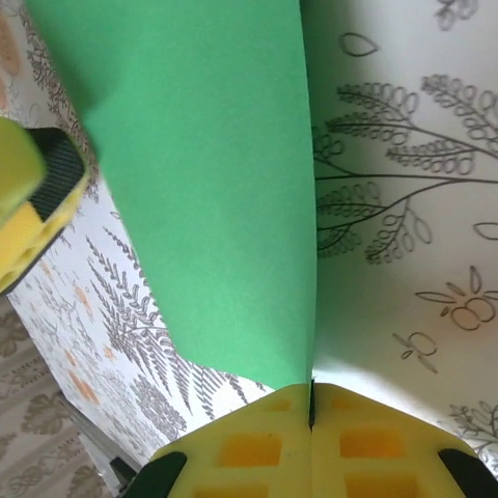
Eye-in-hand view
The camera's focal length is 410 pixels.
sideways move to the paper at column 198, row 187	29 millimetres left
Hand cam up/down from the gripper axis for the paper at column 198, row 187	Up
fingertip plane to the paper at column 198, row 187	34 millimetres
